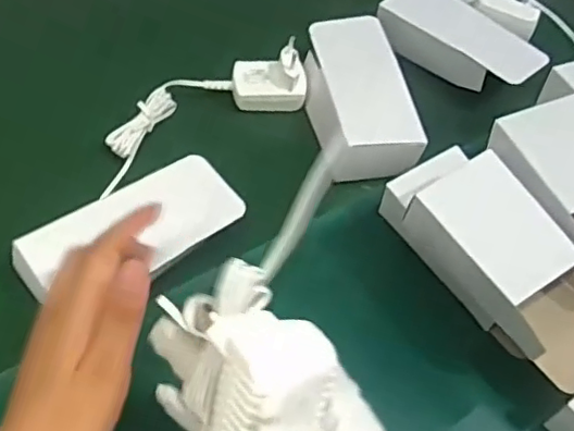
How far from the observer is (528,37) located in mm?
639

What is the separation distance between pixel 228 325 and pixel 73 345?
0.085m

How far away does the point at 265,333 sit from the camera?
263 millimetres

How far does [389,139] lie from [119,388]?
291 mm

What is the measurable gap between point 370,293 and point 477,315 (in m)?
0.075

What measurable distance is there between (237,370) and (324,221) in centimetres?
26.5

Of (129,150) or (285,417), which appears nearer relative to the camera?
(285,417)

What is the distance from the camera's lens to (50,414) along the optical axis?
0.945 ft

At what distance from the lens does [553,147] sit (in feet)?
1.496

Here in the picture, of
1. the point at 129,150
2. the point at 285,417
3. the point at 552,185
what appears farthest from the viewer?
the point at 129,150

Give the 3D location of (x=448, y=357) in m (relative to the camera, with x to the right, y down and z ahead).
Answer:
(0.109, 0.097, 0.465)

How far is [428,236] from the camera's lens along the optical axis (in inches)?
16.88

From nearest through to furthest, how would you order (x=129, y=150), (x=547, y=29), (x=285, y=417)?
(x=285, y=417), (x=129, y=150), (x=547, y=29)

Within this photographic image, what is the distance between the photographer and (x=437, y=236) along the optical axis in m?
0.420

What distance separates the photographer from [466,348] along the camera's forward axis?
459 millimetres

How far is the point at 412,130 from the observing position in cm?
51.1

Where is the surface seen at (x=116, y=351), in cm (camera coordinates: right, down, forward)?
(-7.8, 6.1, 29.7)

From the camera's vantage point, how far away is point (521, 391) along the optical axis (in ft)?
1.420

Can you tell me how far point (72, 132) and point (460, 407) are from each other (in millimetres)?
387

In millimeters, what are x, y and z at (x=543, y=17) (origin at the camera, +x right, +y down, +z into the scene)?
(238, -186, 633)

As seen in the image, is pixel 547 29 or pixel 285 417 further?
pixel 547 29

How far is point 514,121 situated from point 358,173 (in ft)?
0.393

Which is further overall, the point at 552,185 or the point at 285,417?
the point at 552,185
